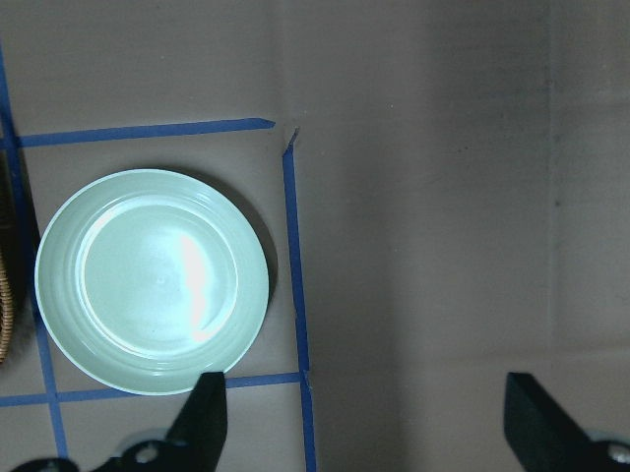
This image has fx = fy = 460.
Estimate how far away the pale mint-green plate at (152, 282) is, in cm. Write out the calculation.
Physical span ≈ 19.8 cm
Edges: (49, 333), (252, 229)
Apparent span = √((252 − 49)² + (333 − 229)²) = 228 px
Depth = focal length × physical span / apparent span = 460 × 19.8 / 228 = 39.9 cm
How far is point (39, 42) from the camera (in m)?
0.386
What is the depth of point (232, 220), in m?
0.403
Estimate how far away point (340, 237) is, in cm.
42.4
